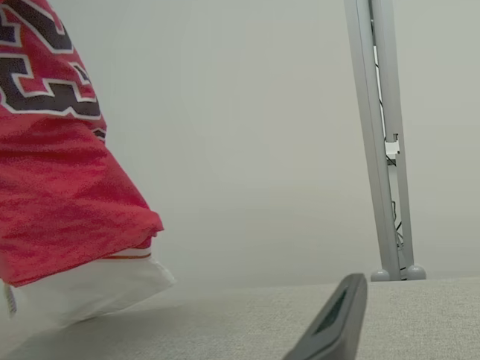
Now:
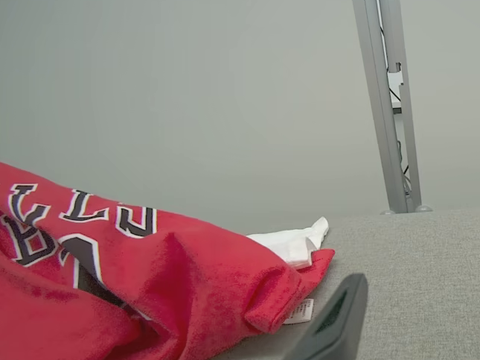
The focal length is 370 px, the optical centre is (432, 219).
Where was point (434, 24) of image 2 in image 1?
[430, 95]
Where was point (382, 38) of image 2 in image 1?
[380, 109]
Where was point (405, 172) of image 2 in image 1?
[397, 228]
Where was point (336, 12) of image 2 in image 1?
[338, 81]
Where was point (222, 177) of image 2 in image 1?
[214, 231]
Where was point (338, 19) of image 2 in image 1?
[340, 88]
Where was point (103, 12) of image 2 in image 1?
[112, 70]
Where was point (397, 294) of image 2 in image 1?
out of view
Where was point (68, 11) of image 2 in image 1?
hidden
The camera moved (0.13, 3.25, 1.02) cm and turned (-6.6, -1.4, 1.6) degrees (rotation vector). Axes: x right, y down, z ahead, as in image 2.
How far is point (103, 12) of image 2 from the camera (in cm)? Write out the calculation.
Same point in image 1: (112, 70)
Lens distortion: too large to triangulate
Estimated depth ≈ 57.0 cm
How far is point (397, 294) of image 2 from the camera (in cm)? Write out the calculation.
Same point in image 1: out of view, so can't triangulate
Estimated depth ≈ 27.8 cm
